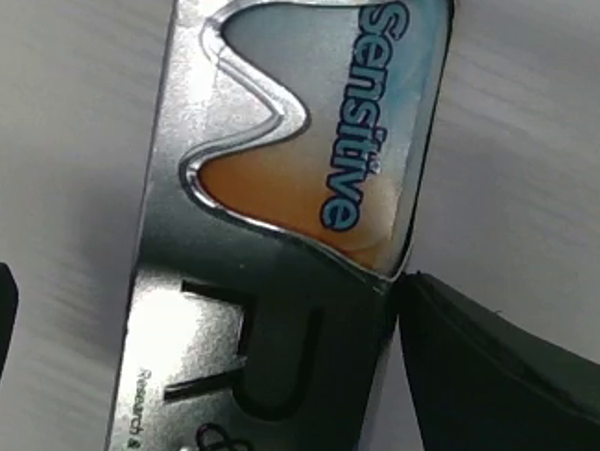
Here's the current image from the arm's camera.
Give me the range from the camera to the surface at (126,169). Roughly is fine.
17 centimetres

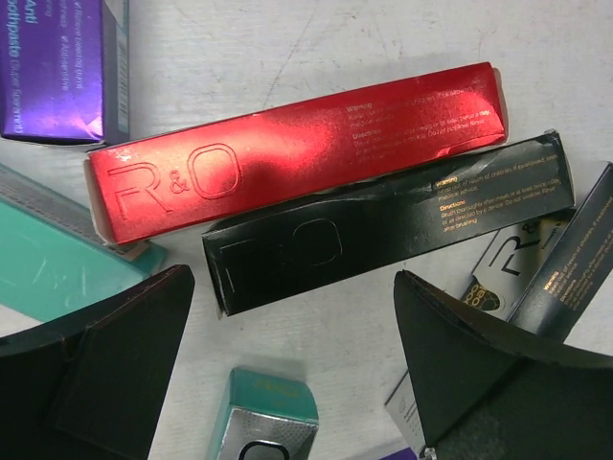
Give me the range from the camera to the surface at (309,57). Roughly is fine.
21 centimetres

